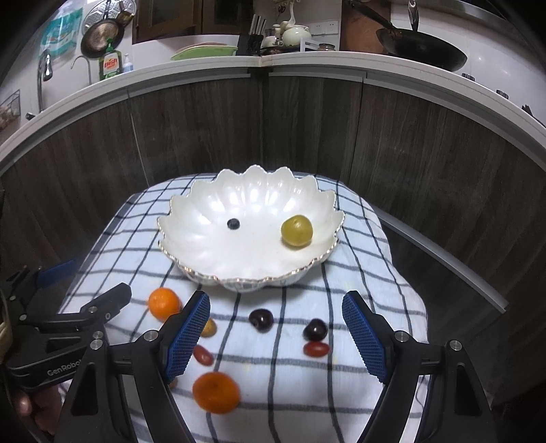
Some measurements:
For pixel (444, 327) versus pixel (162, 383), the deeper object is pixel (444, 327).
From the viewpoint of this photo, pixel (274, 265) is 301 mm away.
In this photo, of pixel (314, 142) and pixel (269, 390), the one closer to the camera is pixel (269, 390).
